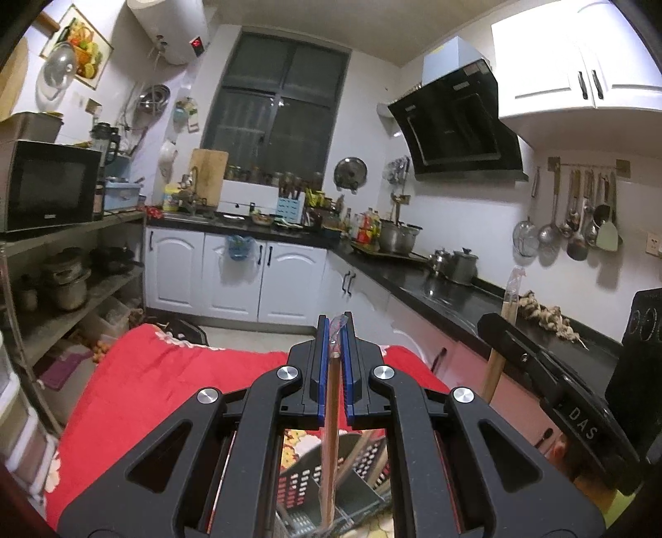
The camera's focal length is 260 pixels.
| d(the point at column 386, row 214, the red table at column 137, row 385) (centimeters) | 208 |
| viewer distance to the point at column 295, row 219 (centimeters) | 213 |
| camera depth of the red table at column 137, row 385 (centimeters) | 34 |
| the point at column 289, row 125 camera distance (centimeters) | 208 |
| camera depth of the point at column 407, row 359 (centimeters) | 65 |
